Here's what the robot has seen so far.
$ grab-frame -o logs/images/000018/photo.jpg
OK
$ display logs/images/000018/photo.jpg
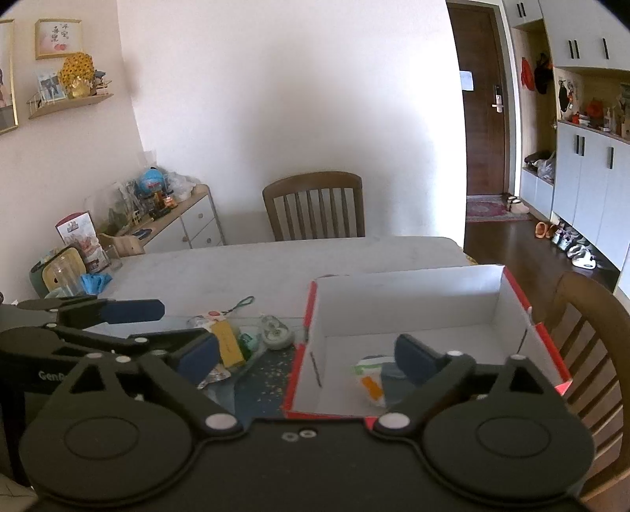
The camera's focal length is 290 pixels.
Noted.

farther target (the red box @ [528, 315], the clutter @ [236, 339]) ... The clutter
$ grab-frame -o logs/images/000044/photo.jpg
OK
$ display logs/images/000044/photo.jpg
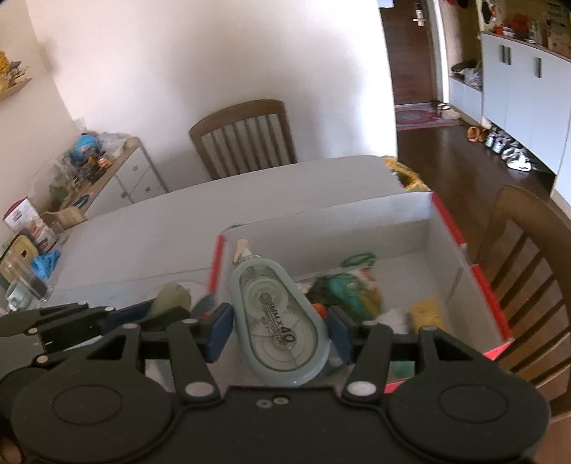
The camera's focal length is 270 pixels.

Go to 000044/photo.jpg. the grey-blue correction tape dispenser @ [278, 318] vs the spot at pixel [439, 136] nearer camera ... The grey-blue correction tape dispenser @ [278, 318]
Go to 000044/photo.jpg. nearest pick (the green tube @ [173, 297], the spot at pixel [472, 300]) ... The green tube @ [173, 297]
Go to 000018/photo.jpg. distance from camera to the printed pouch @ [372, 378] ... 30.5 centimeters
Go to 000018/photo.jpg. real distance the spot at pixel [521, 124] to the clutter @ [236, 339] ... 311.7 centimeters
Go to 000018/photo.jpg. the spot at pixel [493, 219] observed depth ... 227.9 centimeters
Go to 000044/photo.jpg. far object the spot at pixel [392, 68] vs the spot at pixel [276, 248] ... The spot at pixel [392, 68]
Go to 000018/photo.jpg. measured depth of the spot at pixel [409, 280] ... 38.7 centimeters
